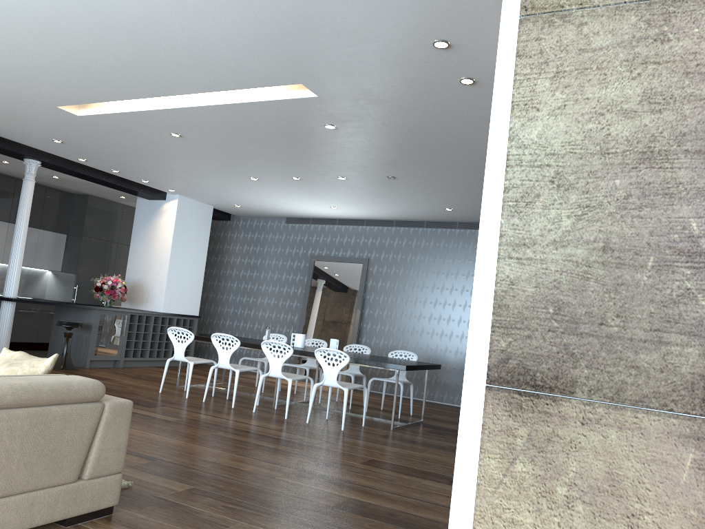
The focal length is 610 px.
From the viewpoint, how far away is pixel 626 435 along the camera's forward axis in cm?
142

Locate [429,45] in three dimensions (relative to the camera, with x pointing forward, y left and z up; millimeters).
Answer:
(4042, -513, 1447)

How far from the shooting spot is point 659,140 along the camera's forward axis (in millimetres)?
1474

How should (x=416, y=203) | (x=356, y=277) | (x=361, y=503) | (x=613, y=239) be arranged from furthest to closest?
1. (x=356, y=277)
2. (x=416, y=203)
3. (x=361, y=503)
4. (x=613, y=239)

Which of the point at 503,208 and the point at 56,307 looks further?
the point at 56,307

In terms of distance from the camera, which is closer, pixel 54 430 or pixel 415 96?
pixel 54 430

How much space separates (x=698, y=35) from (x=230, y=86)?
4.28m

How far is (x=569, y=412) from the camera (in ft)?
4.86

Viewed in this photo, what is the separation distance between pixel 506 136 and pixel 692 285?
4.06 feet

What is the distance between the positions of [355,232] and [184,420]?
5.74 metres

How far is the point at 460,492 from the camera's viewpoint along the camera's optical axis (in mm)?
2370

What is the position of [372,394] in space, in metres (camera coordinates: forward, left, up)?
(10.09, -0.34, -2.14)

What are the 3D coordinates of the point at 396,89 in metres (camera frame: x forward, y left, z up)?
(4.86, -0.35, 1.39)

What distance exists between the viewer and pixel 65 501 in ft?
9.46

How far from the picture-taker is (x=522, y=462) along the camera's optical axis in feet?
4.97

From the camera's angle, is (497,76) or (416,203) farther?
(416,203)

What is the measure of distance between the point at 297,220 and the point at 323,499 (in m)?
8.34

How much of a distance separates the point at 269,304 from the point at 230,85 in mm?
6904

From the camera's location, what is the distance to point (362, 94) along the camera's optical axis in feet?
16.5

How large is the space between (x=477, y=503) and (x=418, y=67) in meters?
3.49

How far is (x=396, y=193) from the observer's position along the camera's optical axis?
857cm

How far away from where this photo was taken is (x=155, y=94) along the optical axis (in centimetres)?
560

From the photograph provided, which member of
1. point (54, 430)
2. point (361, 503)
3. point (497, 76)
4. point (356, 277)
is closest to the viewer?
point (497, 76)
